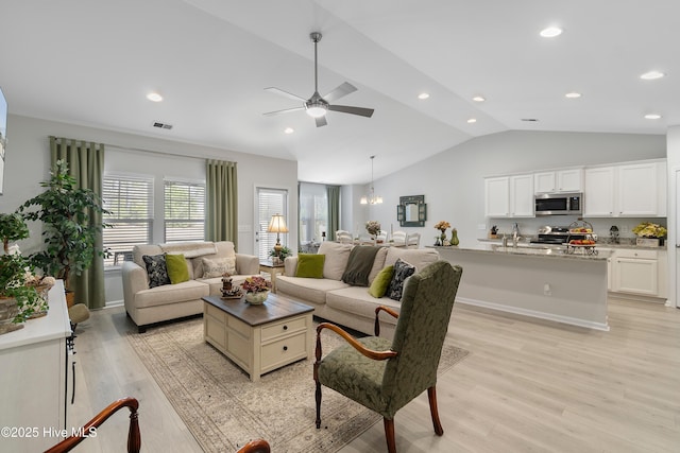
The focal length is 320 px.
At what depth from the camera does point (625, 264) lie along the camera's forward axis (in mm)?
5039

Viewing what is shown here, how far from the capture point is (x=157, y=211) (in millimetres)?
5219

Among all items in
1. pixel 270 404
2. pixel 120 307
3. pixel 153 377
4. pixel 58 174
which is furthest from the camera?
pixel 120 307

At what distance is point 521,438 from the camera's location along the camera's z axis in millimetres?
1894

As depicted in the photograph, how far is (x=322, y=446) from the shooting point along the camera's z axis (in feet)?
6.01

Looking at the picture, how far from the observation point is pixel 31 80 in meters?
3.43

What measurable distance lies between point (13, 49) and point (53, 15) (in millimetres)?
721

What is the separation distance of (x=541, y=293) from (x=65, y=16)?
19.2 feet

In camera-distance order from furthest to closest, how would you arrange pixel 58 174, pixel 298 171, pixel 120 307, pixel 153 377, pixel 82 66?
pixel 298 171
pixel 120 307
pixel 58 174
pixel 82 66
pixel 153 377

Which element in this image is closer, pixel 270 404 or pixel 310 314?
pixel 270 404

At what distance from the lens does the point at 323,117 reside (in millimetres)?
3410

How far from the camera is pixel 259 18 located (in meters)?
2.71

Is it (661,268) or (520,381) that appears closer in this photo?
(520,381)

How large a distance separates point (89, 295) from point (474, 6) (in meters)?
5.66

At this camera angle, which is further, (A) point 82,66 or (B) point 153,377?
(A) point 82,66

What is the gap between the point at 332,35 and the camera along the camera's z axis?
2.94 m

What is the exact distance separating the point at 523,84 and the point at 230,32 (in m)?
3.25

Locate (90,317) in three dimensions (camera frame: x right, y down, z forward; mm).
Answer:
(-3298, 1210, 4172)

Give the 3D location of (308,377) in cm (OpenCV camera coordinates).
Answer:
(-26, 126, 264)

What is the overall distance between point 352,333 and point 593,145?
5.64 m

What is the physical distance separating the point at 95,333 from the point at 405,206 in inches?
286

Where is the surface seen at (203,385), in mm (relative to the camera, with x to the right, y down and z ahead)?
(-1083, 1264, 2500)

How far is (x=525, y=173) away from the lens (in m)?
6.36
